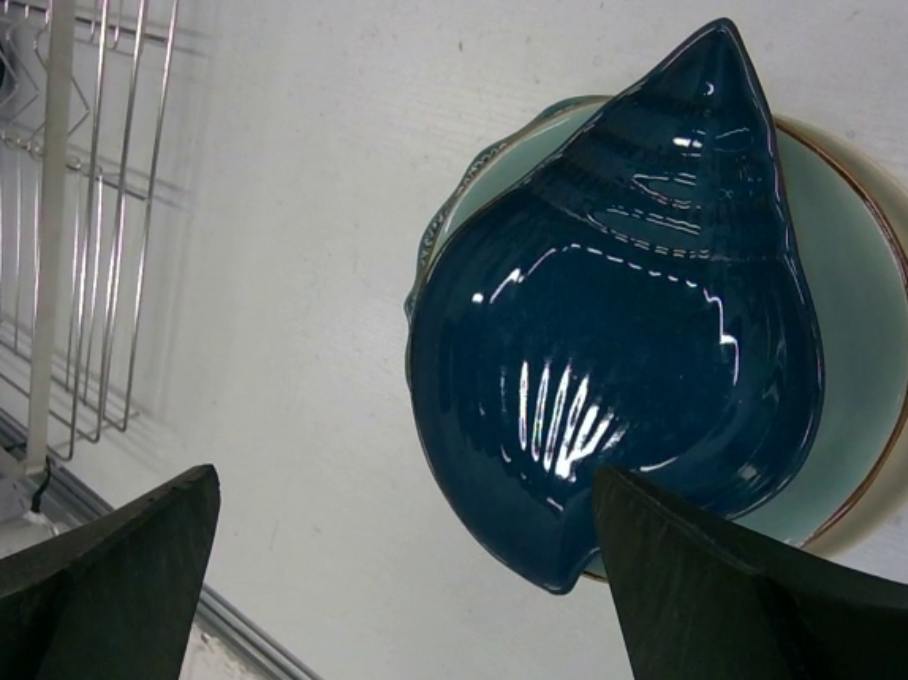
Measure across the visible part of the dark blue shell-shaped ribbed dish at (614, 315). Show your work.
True span ≈ 16.3 cm
Edge pixels: (413, 406), (795, 238)
Apparent span = √((795 - 413)² + (406 - 238)²) = 417 px
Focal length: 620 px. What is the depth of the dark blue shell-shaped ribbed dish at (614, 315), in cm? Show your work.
Depth = focal length × true span / apparent span = 620 × 16.3 / 417 = 24.2 cm
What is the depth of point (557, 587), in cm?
26.0
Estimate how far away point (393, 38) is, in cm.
35.5
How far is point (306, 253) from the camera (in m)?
0.41
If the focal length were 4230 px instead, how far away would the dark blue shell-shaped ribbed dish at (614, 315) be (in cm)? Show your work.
Depth = focal length × true span / apparent span = 4230 × 16.3 / 417 = 165.3 cm
